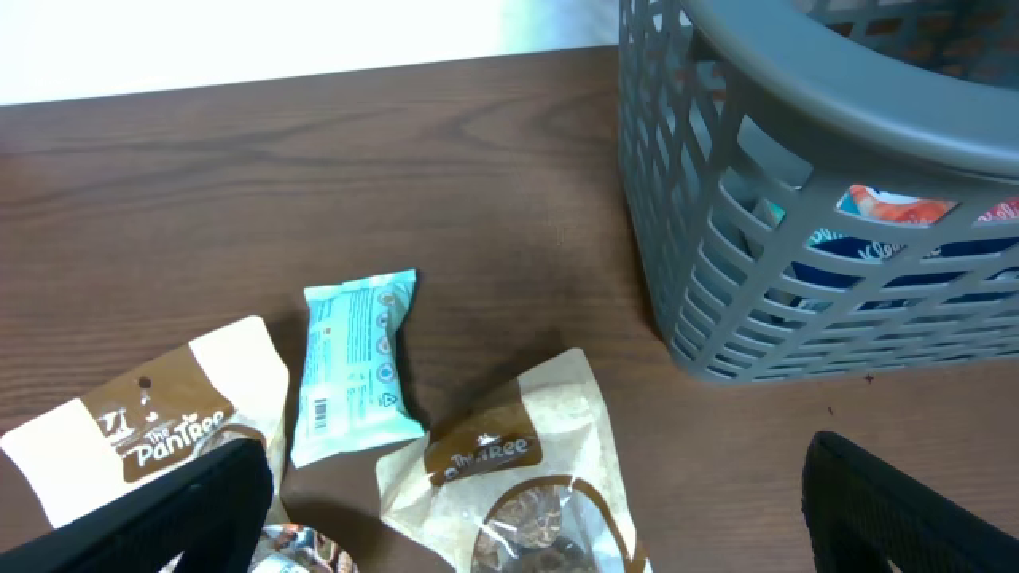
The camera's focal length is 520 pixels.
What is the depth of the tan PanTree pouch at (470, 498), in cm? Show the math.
True size ≈ 14.1 cm
Opposite edges: (385, 523), (616, 458)
Size in pixels = √((616 − 385)² + (523 − 458)²) = 240 px
Distance = focal length × true size / size in pixels = 520 × 14.1 / 240 = 30.6 cm
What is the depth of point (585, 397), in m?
0.303
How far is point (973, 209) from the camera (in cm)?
13.1
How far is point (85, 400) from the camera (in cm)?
30.9
